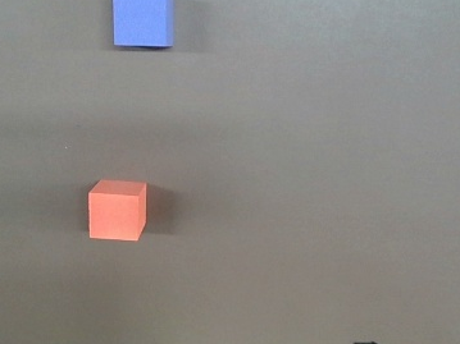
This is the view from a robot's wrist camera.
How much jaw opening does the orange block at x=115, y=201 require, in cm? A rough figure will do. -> 7 cm.
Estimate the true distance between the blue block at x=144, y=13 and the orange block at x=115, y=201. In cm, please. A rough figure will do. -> 23 cm.
